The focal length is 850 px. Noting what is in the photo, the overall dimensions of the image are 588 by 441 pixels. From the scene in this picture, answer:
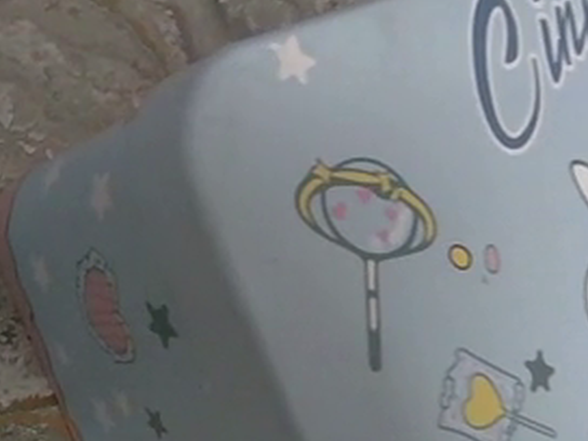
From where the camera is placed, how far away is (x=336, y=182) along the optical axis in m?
0.104

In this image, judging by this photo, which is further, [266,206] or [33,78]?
[33,78]

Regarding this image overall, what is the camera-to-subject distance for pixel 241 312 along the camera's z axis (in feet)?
0.309

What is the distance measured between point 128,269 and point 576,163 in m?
0.070

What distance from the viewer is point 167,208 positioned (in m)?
0.098

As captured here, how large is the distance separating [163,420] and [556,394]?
0.056m

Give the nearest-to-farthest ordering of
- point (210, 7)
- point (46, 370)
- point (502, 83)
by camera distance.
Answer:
point (502, 83) → point (46, 370) → point (210, 7)

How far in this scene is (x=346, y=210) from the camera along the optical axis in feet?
0.342

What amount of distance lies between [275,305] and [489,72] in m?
0.051

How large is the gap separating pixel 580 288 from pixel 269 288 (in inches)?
2.25

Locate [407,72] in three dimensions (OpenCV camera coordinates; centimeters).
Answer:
(1.5, -1.9, 11.4)

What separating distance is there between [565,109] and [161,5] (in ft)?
0.294

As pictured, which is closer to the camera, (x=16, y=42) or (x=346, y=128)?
(x=346, y=128)

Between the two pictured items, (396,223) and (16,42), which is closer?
(396,223)

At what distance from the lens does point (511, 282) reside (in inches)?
4.78

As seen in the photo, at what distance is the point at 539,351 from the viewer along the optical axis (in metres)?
0.123

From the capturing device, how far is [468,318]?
115mm

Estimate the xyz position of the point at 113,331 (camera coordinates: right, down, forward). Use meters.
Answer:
(-0.027, 0.016, 0.123)

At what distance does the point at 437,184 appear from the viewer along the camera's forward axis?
0.115 meters

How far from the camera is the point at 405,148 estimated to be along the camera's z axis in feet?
0.367

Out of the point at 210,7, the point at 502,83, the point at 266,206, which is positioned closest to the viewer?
the point at 266,206

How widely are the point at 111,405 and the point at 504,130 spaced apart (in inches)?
2.89

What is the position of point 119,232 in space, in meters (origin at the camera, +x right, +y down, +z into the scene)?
(-0.023, 0.002, 0.110)
